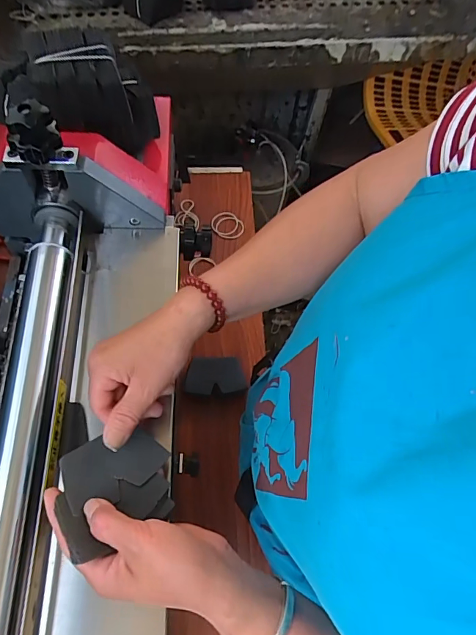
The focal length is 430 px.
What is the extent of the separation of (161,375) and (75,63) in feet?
1.101

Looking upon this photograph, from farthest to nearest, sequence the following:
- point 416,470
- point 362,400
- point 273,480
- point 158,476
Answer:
point 158,476 → point 273,480 → point 362,400 → point 416,470

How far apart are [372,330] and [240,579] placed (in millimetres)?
186

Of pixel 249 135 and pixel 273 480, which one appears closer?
pixel 273 480

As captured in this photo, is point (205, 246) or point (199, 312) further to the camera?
point (205, 246)

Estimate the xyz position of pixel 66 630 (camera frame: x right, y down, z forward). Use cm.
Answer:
(-13.5, 24.8, 30.1)

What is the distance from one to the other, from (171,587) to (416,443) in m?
0.181

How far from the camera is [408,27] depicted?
868 millimetres

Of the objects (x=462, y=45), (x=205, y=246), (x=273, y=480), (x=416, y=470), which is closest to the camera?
(x=416, y=470)

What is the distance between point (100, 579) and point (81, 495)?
2.41 inches

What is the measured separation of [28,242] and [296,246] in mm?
328

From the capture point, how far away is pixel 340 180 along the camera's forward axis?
0.408m

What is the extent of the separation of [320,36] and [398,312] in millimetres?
805

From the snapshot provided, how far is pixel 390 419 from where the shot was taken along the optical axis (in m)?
0.196

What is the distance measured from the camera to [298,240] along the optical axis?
0.386 meters

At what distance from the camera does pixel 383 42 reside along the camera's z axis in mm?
853

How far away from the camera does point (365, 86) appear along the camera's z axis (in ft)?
4.156

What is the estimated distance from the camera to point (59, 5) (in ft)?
2.715

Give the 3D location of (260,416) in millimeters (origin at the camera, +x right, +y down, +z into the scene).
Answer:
(16, 84, 349)

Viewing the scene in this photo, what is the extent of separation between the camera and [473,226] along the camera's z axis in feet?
0.693

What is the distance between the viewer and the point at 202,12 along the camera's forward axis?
859mm

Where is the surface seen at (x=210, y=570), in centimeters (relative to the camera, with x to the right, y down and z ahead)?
(-1.9, 16.6, 26.3)

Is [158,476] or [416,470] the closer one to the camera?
[416,470]
